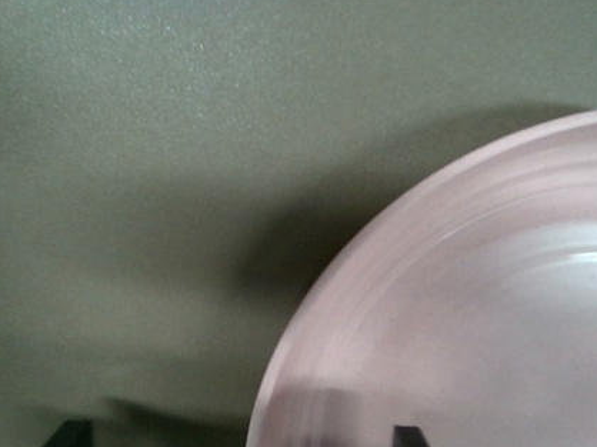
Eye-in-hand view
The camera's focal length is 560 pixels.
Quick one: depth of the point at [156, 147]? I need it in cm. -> 14.8 cm
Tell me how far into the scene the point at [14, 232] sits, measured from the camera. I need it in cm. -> 14.9 cm
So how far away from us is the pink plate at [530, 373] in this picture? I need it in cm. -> 16.2 cm
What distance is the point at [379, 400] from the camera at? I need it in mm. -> 161 mm
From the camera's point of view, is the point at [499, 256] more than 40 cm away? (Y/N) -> N
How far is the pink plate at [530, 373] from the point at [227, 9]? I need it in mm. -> 132 mm
